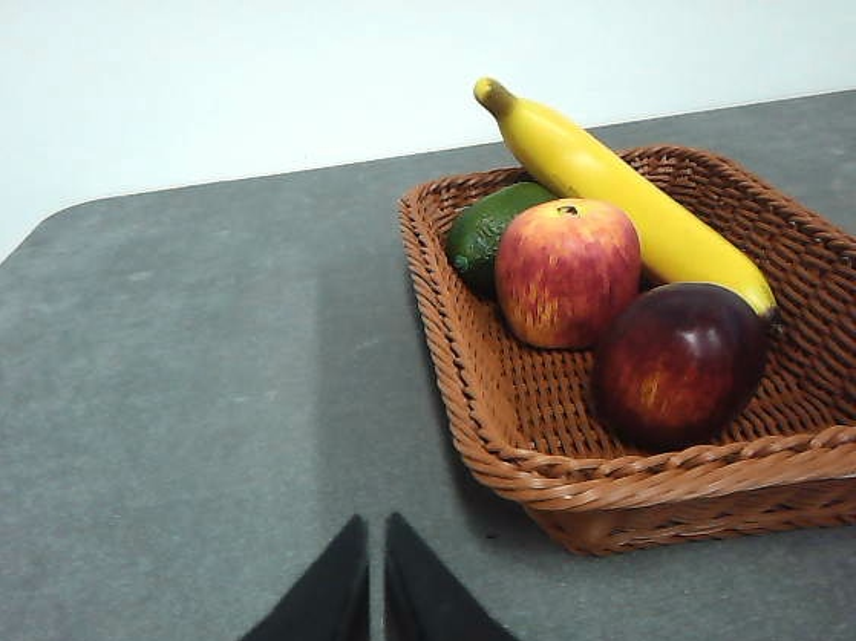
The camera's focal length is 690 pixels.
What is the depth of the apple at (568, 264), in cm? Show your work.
True span ≈ 7.2 cm
Edge pixels: (568, 199), (568, 348)
Apparent span = 348 - 199 = 149 px
Depth = focal length × true span / apparent span = 690 × 7.2 / 149 = 33.3 cm
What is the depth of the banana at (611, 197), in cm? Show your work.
True span ≈ 18.9 cm
Edge pixels: (474, 91), (766, 317)
Apparent span = √((766 - 474)² + (317 - 91)²) = 369 px
Depth = focal length × true span / apparent span = 690 × 18.9 / 369 = 35.3 cm
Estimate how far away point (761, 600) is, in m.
0.234
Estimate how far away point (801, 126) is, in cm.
63.7
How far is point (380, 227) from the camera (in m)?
0.556
